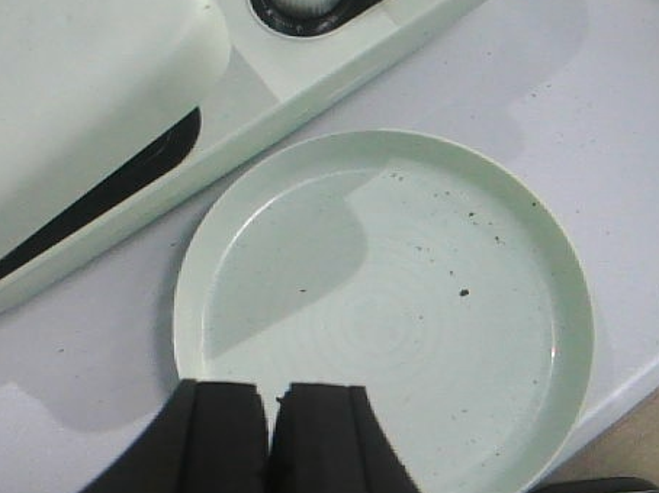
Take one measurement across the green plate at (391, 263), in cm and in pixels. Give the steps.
Actual span ≈ 18.3 cm
Edge pixels: (217, 201), (580, 405)
Apparent span = sqrt((580 - 217)^2 + (405 - 201)^2) = 416 px
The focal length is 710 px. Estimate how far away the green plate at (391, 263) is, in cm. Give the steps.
Depth = focal length * actual span / apparent span = 710 * 18.3 / 416 = 31.2 cm
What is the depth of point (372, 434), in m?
0.101
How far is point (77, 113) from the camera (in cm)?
24.7
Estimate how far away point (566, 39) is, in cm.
37.9
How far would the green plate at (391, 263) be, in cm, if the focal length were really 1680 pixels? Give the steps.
Depth = focal length * actual span / apparent span = 1680 * 18.3 / 416 = 73.9 cm
